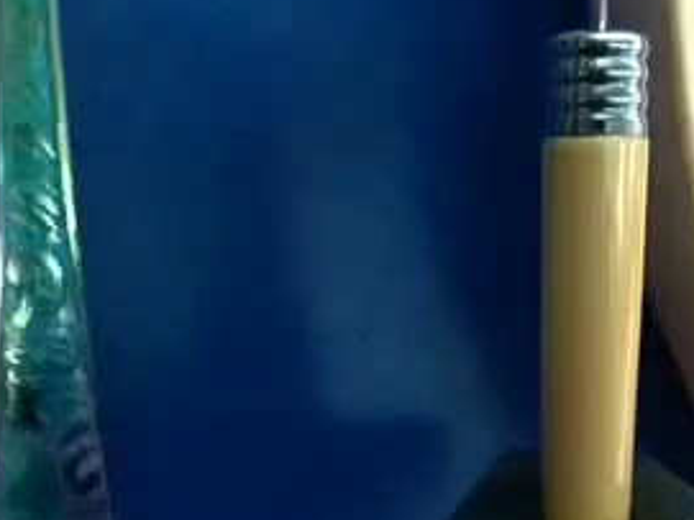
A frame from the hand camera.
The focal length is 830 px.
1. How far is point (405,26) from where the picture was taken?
approximately 0.125 meters
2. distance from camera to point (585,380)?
approximately 0.078 meters
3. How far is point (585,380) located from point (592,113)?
approximately 0.025 meters
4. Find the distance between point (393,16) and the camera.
approximately 0.124 meters
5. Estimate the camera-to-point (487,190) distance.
approximately 0.129 meters
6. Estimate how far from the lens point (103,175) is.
approximately 0.106 meters
